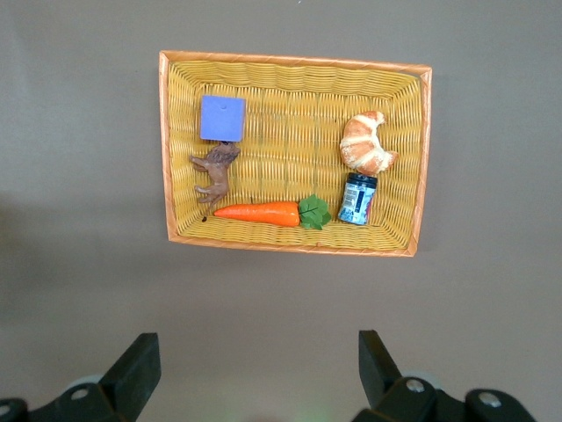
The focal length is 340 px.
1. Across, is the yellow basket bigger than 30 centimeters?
Yes.
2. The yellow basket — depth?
51.8 centimeters.
